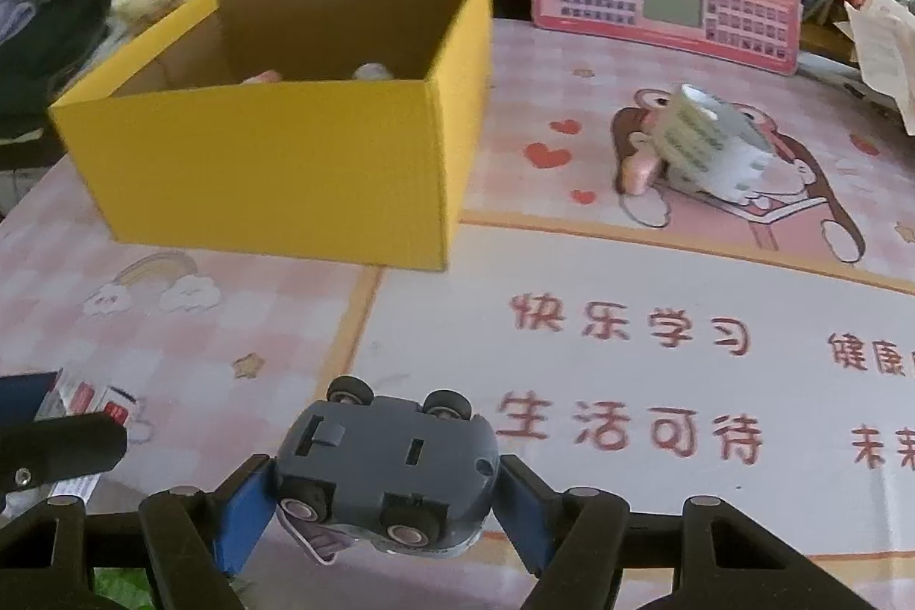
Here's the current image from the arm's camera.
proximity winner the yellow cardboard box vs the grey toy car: the grey toy car
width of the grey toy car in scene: 2.1 inches
